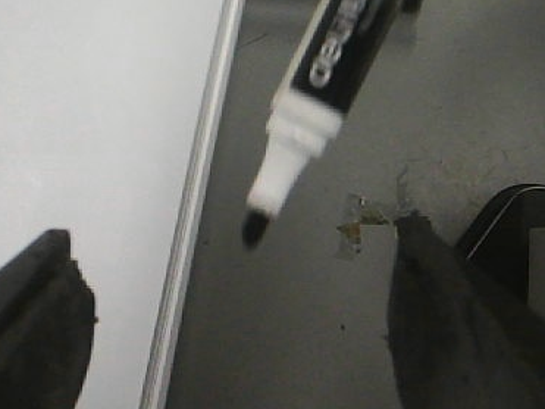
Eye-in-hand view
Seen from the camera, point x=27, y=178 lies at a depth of 0.350 metres.
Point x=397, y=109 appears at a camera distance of 1.090 metres.
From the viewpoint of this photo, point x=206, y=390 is 1.018 metres away.
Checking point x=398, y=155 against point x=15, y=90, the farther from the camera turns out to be point x=398, y=155.
